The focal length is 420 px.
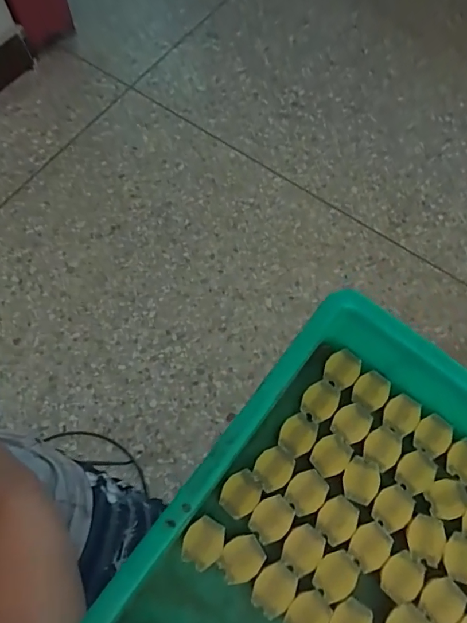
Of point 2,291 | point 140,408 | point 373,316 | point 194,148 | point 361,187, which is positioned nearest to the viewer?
point 373,316

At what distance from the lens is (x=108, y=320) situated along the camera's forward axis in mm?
1160

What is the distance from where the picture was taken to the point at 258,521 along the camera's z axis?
0.945ft

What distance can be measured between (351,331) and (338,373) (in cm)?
3.9

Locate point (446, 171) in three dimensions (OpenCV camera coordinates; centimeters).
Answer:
(68.0, -44.9, 133.9)

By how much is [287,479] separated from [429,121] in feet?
4.752

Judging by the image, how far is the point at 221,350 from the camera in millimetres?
1119

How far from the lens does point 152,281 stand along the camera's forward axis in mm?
1191

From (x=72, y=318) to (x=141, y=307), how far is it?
19.6 cm

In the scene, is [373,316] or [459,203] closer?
[373,316]

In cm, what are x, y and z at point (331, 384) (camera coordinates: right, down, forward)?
(7.5, 5.6, 32.2)

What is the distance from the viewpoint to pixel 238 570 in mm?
277

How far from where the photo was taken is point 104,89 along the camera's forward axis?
153.0cm

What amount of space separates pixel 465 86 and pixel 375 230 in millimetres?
608

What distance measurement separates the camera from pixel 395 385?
1.055ft

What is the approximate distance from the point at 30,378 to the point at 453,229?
1.284 meters

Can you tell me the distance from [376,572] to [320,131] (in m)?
1.345

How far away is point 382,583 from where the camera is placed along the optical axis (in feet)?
0.929

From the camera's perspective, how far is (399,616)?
0.906 ft

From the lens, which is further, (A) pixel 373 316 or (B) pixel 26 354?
(B) pixel 26 354

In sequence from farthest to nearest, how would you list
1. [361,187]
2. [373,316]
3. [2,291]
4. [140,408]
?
[361,187] → [2,291] → [140,408] → [373,316]

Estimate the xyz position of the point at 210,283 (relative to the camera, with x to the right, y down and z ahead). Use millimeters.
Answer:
(-65, -80, 1206)

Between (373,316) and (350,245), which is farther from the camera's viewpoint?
(350,245)
